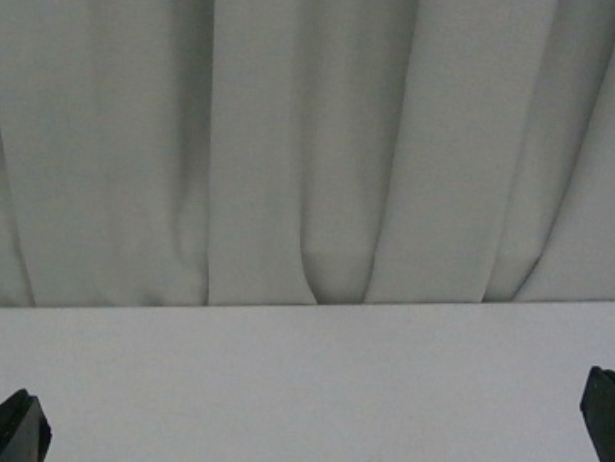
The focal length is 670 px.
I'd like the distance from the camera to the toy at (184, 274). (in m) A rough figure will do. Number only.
Not found

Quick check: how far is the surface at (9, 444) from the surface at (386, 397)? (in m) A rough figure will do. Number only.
0.42

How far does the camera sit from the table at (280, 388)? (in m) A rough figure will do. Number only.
0.48

